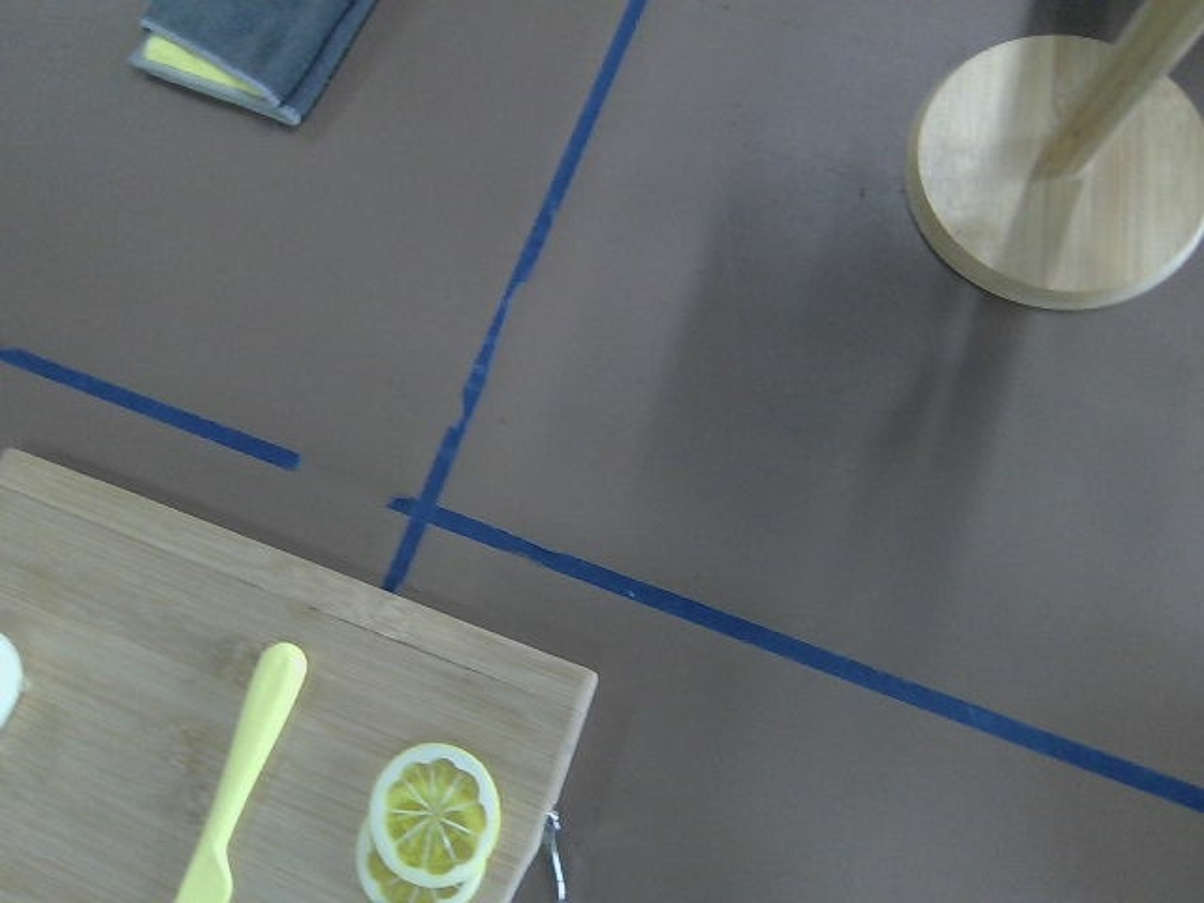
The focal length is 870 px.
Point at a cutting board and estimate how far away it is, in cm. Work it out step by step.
Location: (140, 610)
Edge pixels: (27, 676), (593, 676)
Apparent span = 593 − 27 = 566 px
True span ≈ 27.6 cm
Distance from the camera = focal length × true span ÷ apparent span = 870 × 27.6 ÷ 566 = 42.4 cm
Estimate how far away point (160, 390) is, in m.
0.469
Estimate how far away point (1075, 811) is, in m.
0.379
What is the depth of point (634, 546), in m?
0.424
